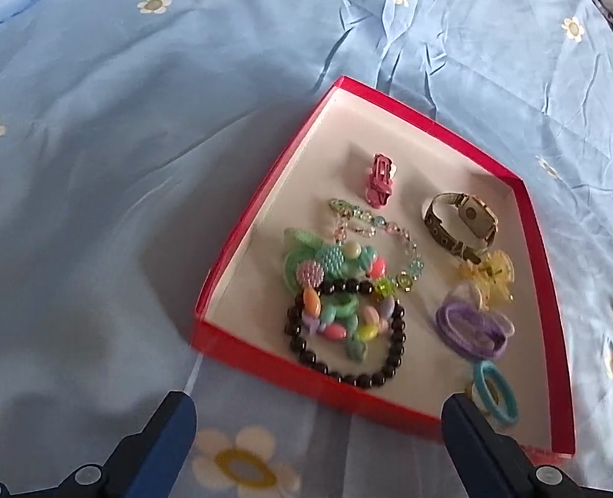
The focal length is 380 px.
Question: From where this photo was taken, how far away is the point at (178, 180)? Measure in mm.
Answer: 203 millimeters

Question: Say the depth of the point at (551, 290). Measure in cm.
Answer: 23.8 centimeters

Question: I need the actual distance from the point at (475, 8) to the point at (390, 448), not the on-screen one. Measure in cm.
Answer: 58.9 centimeters

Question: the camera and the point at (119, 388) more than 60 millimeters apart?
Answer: yes

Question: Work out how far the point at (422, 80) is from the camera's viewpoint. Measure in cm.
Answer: 47.0 centimeters

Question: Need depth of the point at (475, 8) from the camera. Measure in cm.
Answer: 45.2 centimeters

